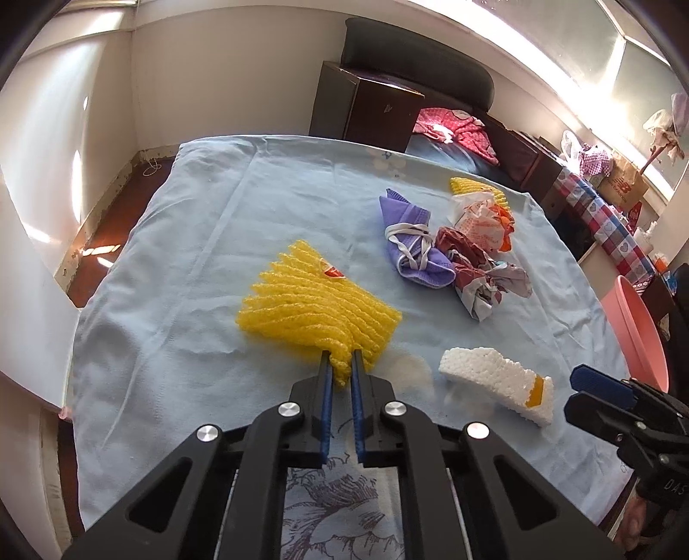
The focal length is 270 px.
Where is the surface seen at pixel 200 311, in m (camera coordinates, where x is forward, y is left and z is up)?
(0.136, 0.081, -0.010)

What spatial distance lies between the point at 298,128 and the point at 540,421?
145.3 cm

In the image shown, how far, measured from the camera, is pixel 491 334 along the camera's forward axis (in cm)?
17.4

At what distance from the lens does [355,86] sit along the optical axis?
494 millimetres

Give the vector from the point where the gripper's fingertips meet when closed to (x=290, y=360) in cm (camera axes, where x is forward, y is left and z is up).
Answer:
(0.2, 2.6, 0.0)

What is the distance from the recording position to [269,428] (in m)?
0.07

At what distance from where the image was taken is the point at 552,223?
5.159 feet

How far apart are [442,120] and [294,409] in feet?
3.98

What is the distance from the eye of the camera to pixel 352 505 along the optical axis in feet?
0.30

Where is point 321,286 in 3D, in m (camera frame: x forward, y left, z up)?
(0.138, 0.011, 0.003)

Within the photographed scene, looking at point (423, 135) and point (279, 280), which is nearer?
point (279, 280)

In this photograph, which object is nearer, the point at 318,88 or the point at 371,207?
the point at 371,207

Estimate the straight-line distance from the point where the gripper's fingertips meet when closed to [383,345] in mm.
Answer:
23

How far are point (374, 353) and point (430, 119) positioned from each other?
1112 millimetres

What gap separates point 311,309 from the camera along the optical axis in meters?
0.12

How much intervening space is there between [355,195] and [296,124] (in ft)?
4.01

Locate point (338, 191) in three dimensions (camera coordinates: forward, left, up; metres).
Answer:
(0.237, 0.004, 0.096)

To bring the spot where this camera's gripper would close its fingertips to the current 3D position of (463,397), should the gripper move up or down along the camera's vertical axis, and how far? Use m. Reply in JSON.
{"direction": "down", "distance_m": 0.028}

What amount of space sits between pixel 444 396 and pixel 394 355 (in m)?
0.04

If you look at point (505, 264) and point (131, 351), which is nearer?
point (131, 351)

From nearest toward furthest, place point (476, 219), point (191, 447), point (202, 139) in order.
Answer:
point (191, 447)
point (476, 219)
point (202, 139)

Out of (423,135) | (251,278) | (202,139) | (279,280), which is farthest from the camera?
(423,135)

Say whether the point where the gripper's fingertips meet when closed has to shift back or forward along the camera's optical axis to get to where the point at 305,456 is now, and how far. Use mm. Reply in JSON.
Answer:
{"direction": "back", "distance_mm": 66}

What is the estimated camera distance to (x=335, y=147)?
270 mm

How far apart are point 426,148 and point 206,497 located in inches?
36.00

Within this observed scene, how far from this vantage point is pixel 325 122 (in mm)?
803

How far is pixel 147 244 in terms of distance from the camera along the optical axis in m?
0.14
